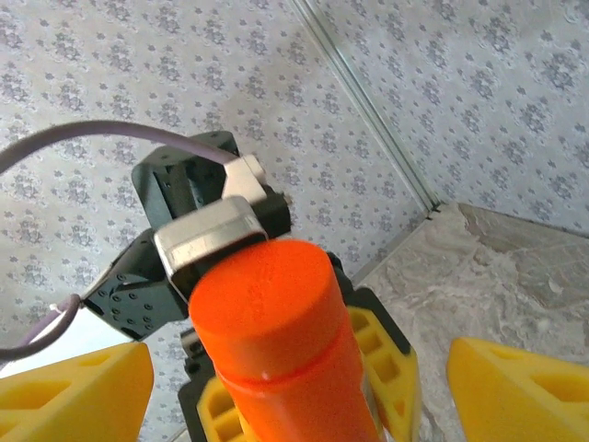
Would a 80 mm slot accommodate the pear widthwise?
No pear in view, so I can't say.
I'm about to grab the cap. How wide is it?
Approximately 45 mm.
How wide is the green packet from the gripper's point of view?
This photo doesn't show any green packet.
